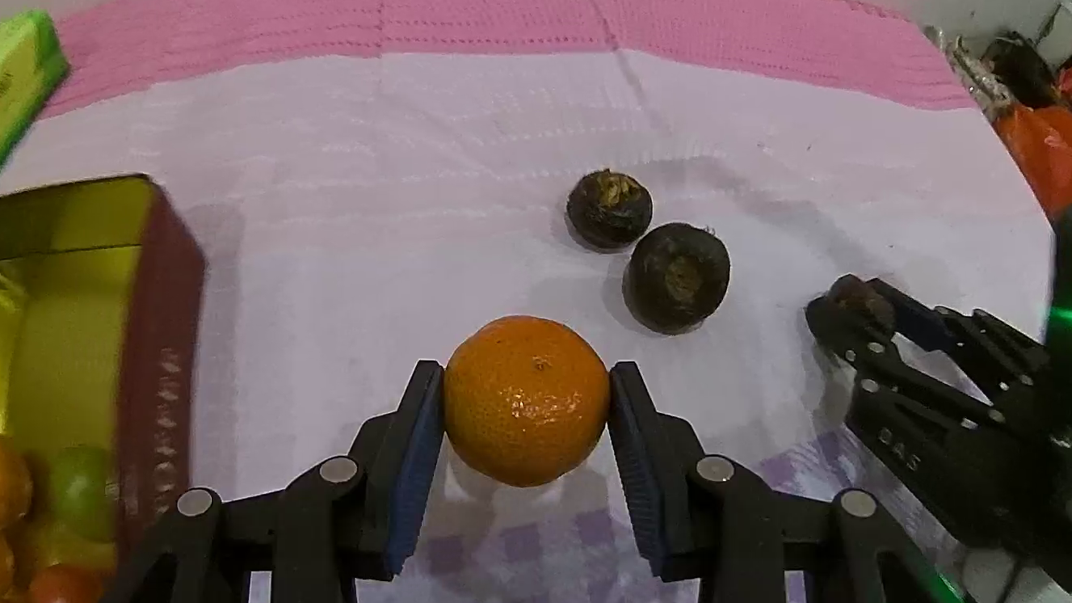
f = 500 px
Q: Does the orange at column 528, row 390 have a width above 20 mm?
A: Yes.
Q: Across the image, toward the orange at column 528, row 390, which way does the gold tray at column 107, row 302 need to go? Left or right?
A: Right.
